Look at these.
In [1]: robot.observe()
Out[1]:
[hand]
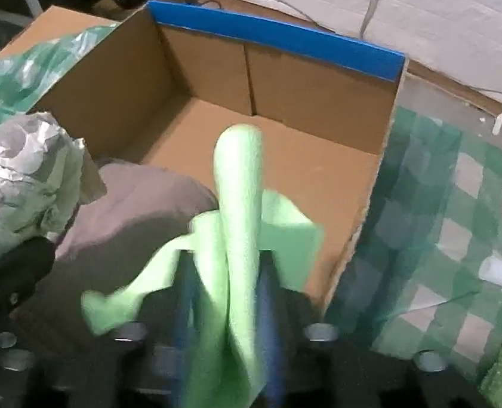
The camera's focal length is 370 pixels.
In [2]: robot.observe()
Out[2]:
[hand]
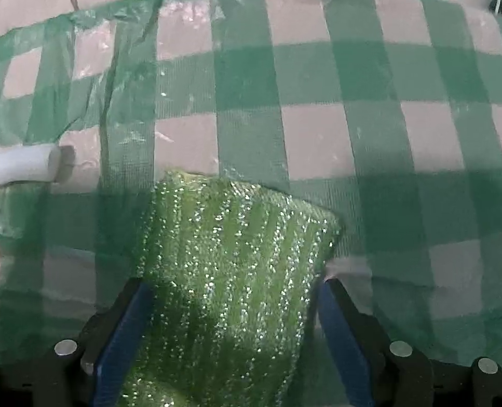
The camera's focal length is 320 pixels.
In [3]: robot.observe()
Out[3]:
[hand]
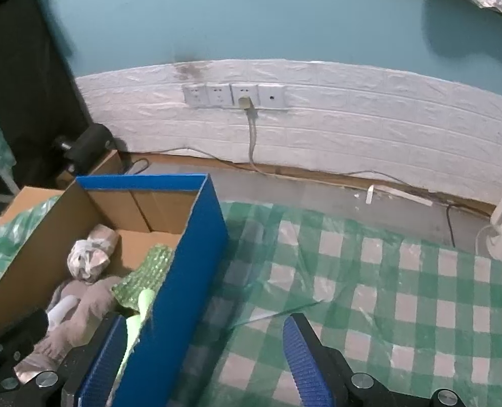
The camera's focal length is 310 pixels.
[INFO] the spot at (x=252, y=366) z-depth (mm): 294
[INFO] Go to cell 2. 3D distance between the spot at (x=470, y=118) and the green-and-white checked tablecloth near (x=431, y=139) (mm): 31
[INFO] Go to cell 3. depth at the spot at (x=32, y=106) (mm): 903
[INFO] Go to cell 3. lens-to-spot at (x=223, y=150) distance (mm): 1132
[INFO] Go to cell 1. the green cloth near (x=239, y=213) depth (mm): 108
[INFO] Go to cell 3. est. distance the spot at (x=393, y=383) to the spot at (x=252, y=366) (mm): 163
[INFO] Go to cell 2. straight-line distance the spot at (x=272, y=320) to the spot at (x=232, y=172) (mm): 64
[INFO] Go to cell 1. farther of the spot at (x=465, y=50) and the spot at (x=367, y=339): spot at (x=465, y=50)
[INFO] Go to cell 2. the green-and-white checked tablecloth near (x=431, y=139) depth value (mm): 136
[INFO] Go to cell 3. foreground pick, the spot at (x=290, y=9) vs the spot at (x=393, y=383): spot at (x=393, y=383)
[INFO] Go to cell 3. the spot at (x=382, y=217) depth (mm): 924
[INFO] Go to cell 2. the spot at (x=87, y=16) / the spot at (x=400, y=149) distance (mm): 193
